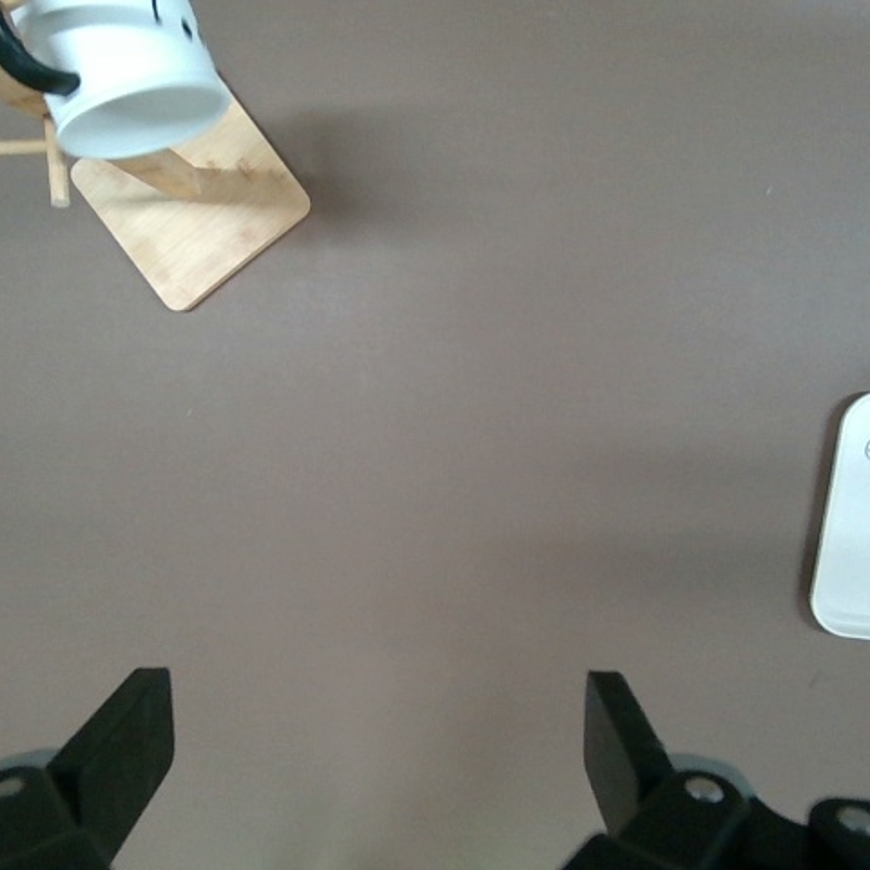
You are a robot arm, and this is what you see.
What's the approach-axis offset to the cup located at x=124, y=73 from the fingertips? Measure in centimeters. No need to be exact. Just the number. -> 18
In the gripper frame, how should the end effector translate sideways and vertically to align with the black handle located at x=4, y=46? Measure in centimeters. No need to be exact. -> 17 left, then 22 up
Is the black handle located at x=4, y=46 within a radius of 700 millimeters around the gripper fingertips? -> Yes
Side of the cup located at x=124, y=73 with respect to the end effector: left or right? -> left
